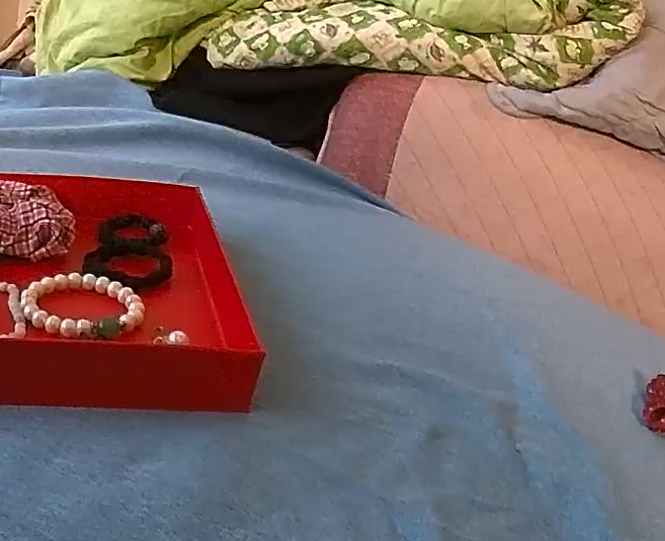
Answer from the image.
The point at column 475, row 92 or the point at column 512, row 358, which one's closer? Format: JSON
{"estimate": "point at column 512, row 358"}
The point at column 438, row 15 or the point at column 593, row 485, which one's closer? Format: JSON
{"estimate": "point at column 593, row 485"}
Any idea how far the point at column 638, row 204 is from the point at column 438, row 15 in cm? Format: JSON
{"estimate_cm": 32.3}
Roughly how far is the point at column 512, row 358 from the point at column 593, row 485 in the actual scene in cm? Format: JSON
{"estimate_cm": 12.9}
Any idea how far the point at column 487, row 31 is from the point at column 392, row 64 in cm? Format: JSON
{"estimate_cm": 12.7}
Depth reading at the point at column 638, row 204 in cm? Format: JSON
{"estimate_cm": 66.5}
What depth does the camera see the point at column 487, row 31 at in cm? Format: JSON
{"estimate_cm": 70.2}
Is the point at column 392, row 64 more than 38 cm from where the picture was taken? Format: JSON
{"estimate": true}
